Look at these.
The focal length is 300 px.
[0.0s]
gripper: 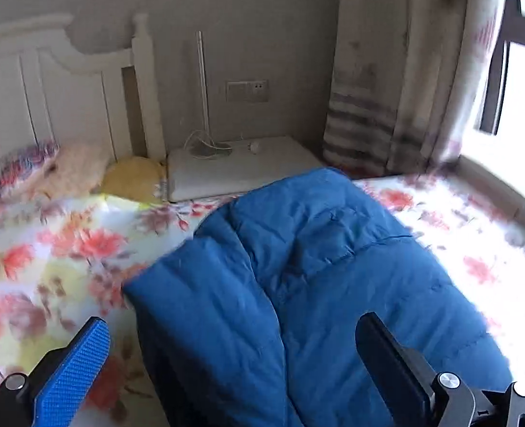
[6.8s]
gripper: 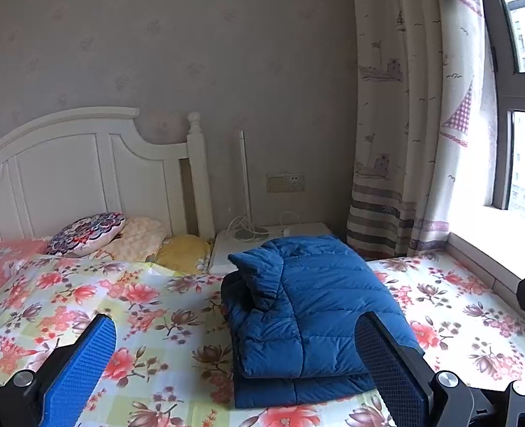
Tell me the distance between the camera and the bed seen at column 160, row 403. 0.34 m.
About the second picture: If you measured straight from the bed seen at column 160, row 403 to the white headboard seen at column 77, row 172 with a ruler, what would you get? 1.27 m.
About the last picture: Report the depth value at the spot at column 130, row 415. 0.31 m.
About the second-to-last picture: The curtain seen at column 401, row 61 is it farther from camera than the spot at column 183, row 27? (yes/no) No.
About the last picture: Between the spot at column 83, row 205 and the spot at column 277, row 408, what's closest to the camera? The spot at column 277, row 408.
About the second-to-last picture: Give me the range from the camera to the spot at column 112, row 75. 0.88 m.
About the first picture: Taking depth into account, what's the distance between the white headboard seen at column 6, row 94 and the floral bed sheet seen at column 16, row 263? 0.97 m.
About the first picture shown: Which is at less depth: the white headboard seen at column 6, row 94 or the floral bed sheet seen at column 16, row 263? The floral bed sheet.
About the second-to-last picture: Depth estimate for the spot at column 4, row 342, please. 0.19 m.
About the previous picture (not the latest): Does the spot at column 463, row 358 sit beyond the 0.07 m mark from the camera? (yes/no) Yes.
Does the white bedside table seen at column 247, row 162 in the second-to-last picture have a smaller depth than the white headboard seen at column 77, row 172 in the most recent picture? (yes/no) Yes.
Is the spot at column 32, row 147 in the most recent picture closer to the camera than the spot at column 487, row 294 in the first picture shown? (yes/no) No.
